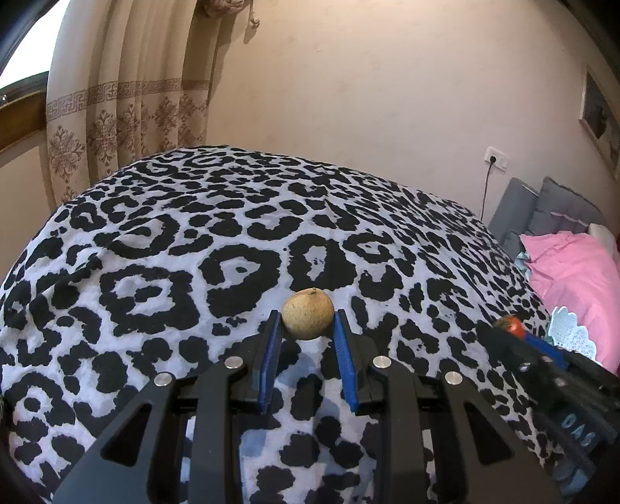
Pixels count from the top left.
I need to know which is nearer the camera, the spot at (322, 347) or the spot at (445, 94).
the spot at (322, 347)
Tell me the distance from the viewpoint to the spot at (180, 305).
159 millimeters
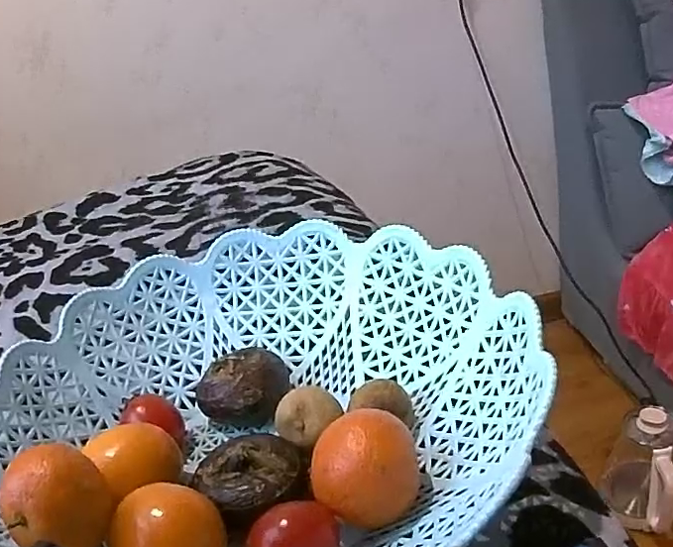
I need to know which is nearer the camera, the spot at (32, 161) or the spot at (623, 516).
the spot at (623, 516)
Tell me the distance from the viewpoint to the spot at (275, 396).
246 millimeters
